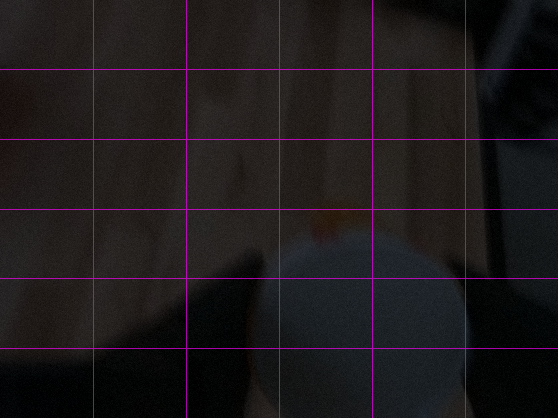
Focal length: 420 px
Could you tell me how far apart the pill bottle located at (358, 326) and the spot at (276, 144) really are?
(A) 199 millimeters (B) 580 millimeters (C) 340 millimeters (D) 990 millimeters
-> C
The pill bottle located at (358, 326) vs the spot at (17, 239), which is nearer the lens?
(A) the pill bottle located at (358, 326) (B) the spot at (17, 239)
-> A
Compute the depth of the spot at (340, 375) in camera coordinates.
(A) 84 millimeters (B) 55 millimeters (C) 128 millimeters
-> A
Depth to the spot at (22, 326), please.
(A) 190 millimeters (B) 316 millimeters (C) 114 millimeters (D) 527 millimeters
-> B
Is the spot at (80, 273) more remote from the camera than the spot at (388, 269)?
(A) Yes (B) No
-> A
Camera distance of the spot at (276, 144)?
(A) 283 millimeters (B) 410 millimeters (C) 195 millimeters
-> B
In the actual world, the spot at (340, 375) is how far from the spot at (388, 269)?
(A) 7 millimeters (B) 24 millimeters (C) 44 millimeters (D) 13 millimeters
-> B
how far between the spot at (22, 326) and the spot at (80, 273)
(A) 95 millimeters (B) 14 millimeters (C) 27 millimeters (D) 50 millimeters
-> D
